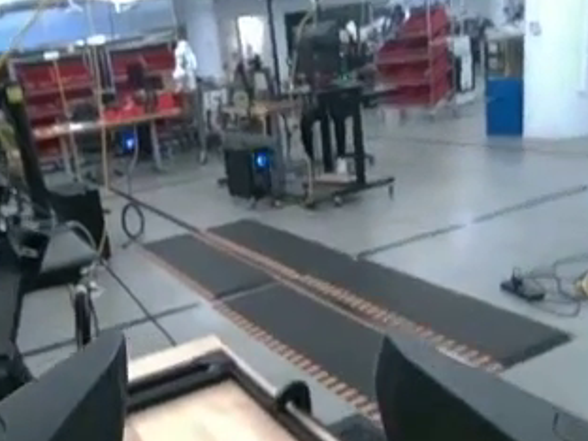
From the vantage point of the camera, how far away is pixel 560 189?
5393 millimetres

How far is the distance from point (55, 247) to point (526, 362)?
2.232 metres

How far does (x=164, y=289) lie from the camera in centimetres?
415.8

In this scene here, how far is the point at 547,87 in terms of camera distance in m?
6.195

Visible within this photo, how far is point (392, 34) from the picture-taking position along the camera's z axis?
6.142 metres

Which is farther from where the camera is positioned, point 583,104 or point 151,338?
point 583,104

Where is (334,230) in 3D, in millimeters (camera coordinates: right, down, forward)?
(307, 92, 5105)

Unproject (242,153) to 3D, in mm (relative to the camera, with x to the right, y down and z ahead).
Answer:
(-516, -636, 5967)

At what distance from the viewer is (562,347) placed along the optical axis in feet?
9.837

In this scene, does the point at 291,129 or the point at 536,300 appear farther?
the point at 291,129

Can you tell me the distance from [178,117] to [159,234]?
125.9 cm

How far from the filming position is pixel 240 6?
607.2cm

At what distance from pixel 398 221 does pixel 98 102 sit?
292.6 cm

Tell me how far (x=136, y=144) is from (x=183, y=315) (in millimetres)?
2929

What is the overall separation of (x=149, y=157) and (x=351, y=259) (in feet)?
9.527

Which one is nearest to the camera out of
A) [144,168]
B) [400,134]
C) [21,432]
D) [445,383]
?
[21,432]

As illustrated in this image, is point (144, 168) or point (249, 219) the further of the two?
point (144, 168)

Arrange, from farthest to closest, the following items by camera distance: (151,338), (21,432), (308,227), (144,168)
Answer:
(144,168) > (308,227) > (151,338) > (21,432)

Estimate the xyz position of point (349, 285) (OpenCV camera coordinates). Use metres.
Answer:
(0.333, 0.414, 3.945)

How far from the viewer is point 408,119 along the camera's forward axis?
22.951 feet

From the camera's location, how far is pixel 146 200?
650.9cm

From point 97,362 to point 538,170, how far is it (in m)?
6.269

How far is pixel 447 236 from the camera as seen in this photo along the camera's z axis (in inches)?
183.04
